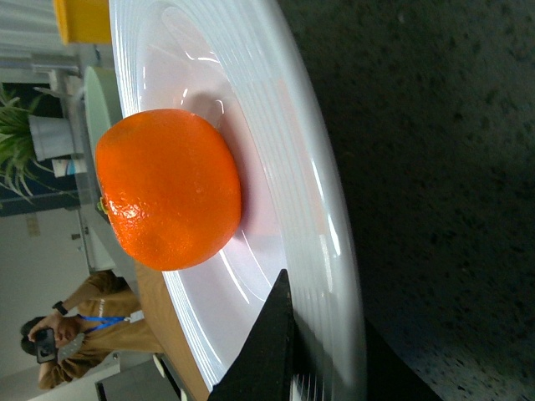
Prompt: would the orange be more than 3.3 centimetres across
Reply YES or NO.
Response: YES.

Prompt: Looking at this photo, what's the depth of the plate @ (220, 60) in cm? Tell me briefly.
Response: 7.2 centimetres, roughly.

